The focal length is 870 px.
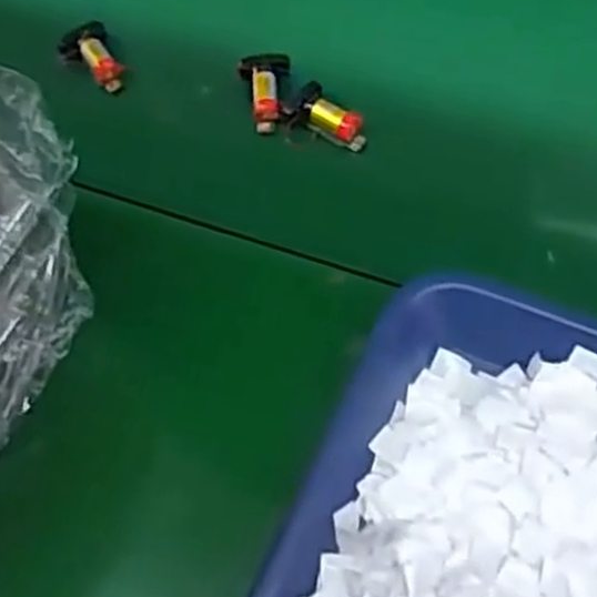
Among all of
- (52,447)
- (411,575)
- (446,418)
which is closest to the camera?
(411,575)

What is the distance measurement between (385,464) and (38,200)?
210mm

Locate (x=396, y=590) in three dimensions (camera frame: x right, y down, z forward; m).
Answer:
(0.043, 0.128, 0.395)

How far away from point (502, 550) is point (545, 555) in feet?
0.063

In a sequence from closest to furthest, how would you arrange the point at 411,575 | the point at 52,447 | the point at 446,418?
the point at 411,575
the point at 446,418
the point at 52,447

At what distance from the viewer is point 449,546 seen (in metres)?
0.406

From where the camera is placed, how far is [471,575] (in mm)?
395

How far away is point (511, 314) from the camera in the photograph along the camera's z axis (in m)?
0.444

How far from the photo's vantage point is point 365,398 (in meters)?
0.426

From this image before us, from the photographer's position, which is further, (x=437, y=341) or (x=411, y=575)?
(x=437, y=341)

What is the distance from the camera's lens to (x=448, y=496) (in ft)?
1.363

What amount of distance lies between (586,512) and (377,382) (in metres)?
0.112

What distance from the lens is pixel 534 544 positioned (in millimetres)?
404

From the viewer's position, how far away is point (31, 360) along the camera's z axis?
453 mm

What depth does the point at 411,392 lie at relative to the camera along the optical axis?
17.63 inches

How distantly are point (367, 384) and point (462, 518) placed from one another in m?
0.075

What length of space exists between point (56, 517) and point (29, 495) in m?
0.023

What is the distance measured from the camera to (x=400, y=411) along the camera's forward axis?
44.5 centimetres

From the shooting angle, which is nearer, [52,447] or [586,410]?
[586,410]

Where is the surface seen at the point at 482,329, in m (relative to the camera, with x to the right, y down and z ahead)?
(0.095, 0.016, 0.454)

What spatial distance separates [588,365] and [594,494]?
6.4cm

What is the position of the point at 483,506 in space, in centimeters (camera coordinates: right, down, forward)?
(8.6, 9.6, 41.3)

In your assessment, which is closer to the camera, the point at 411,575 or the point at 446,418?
the point at 411,575
